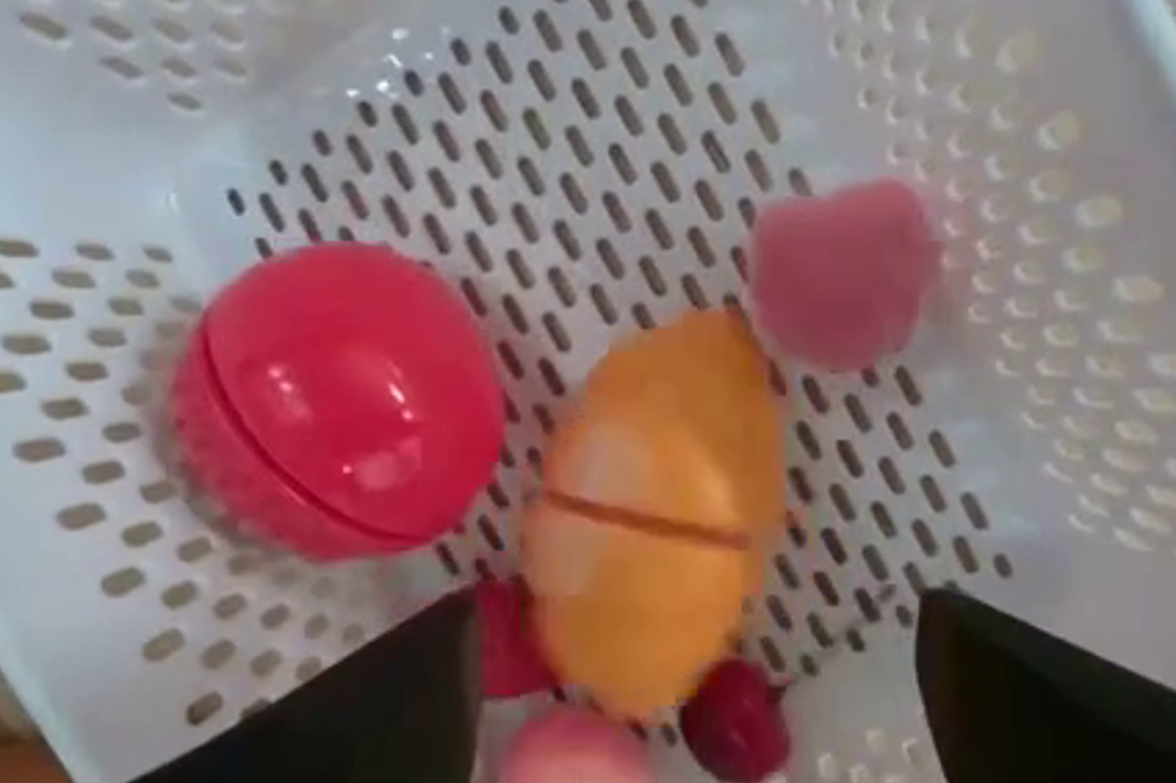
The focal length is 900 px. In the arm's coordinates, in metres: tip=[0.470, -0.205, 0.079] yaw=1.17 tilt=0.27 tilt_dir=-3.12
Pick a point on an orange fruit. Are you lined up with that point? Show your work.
Orange fruit: at (657, 516)
Spot straight below the gripper: (719, 558)
Error right in the picture ~ -0.010 m
Error up in the picture ~ 0.006 m
Picture right, in the arm's axes = (cos(yaw), sin(yaw)) = (cos(1.17), sin(1.17)) = (0.390, 0.921)
Picture up, in the arm's axes = (-sin(yaw), cos(yaw)) = (-0.921, 0.390)
Move = error right * picture right + error up * picture up = -0.010 * (0.390, 0.921) + 0.006 * (-0.921, 0.390) = (-0.009, -0.007) m
Target = tip + move = (0.470, -0.205) + (-0.009, -0.007) = (0.461, -0.212) m
Length of the move = sqrt((-0.009)**2 + (-0.007)**2) = 0.011 m
Lined up (within 0.02 m)? 0.011 < 0.02, so yes
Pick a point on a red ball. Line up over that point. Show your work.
Red ball: at (327, 399)
Spot straight below the gripper: (719, 558)
Error right in the picture ~ -0.058 m
Error up in the picture ~ 0.026 m
Picture right, in the arm's axes = (cos(yaw), sin(yaw)) = (cos(1.17), sin(1.17)) = (0.390, 0.921)
Picture up, in the arm's axes = (-sin(yaw), cos(yaw)) = (-0.921, 0.390)
Move = error right * picture right + error up * picture up = -0.058 * (0.390, 0.921) + 0.026 * (-0.921, 0.390) = (-0.047, -0.043) m
Target = tip + move = (0.470, -0.205) + (-0.047, -0.043) = (0.423, -0.248) m
Length of the move = sqrt((-0.047)**2 + (-0.043)**2) = 0.064 m
Already lined up (within 0.02 m)? 0.064 >= 0.02, so no
